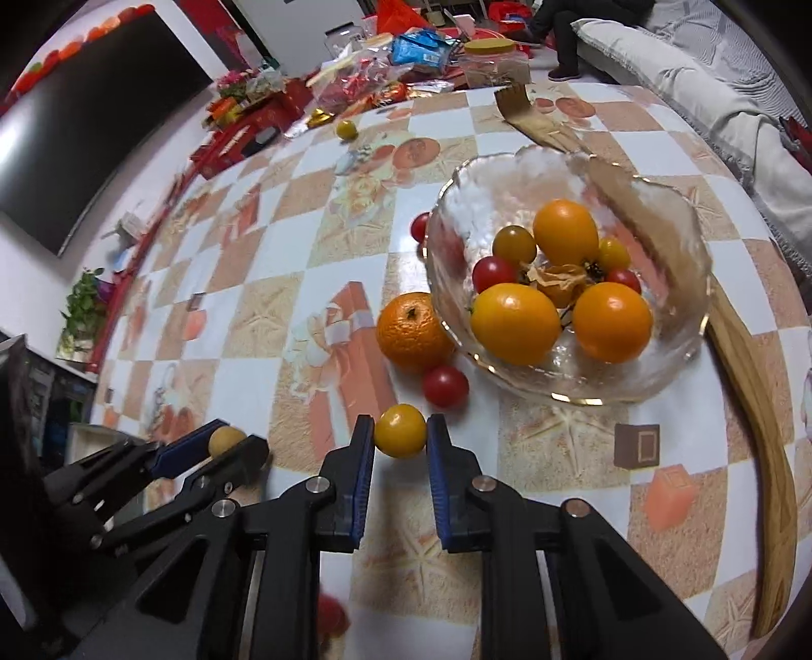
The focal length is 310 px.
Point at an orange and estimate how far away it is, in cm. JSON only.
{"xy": [613, 322], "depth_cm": 9.8}
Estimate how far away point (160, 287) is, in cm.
30.9
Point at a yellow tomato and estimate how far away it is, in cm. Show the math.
Pixel: (401, 427)
Opposite edges: (400, 404), (400, 457)
Size in the image = 457 − 404 = 53 px
True size ≈ 2.1 cm
Distance = focal length × true size ÷ size in the image = 310 × 2.1 ÷ 53 = 12.3 cm
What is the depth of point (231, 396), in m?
0.19
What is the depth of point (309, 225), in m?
0.23
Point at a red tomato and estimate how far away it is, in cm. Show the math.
Pixel: (444, 384)
Opposite edges: (425, 396), (465, 376)
Size in the image = √((465 − 425)² + (396 − 376)²) = 45 px
True size ≈ 1.9 cm
Distance = focal length × true size ÷ size in the image = 310 × 1.9 ÷ 45 = 13.1 cm
